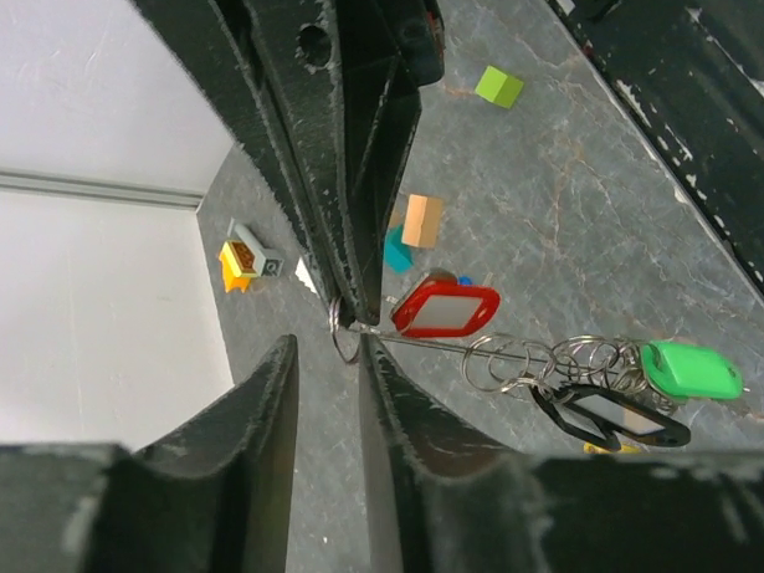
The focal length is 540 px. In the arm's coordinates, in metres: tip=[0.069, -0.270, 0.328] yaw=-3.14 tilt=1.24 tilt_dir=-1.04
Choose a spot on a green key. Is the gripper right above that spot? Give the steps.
Green key: pixel (688, 371)
Spot straight below the gripper: (752, 325)
Gap right in the picture: about 0.034 m (measured parallel to the ground, though from here the point appears left of the landing spot)
Gap up in the picture: about -0.014 m
Picture right, in the arm's axes = (cos(yaw), sin(yaw)) = (cos(-3.14), sin(-3.14)) = (-1.000, -0.002)
Picture up, in the arm's axes = (-sin(yaw), cos(yaw)) = (0.002, -1.000)
Move = gap right * picture right + gap up * picture up = 0.034 * (-1.000, -0.002) + (-0.014) * (0.002, -1.000) = (-0.034, 0.014) m
Goal = tip + move = (0.069, -0.270) + (-0.034, 0.014) = (0.035, -0.256) m
Length of the move = sqrt((-0.034)^2 + 0.014^2) = 0.037 m
Lined up (within 0.02 m)? 0.037 >= 0.02, so no
